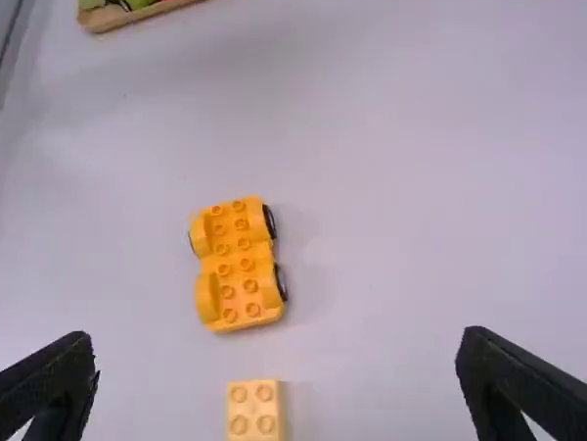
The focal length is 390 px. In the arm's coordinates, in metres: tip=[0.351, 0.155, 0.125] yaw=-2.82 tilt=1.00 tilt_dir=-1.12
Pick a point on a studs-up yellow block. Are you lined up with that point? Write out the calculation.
Studs-up yellow block: at (255, 418)
Going straight down, the gripper lands at: (332, 403)
Error right in the picture: about -0.043 m
Error up in the picture: about -0.009 m
Picture right, in the arm's axes = (cos(yaw), sin(yaw)) = (cos(-2.82), sin(-2.82)) = (-0.949, -0.316)
Picture up, in the arm's axes = (-sin(yaw), cos(yaw)) = (0.316, -0.949)
Move = error right * picture right + error up * picture up = -0.043 * (-0.949, -0.316) + (-0.009) * (0.316, -0.949) = (0.038, 0.022) m
New position = tip + move = (0.351, 0.155) + (0.038, 0.022) = (0.389, 0.177) m
Distance to move = sqrt(0.038^2 + 0.022^2) = 0.044 m
Lined up (within 0.02 m)? 0.044 >= 0.02, so no
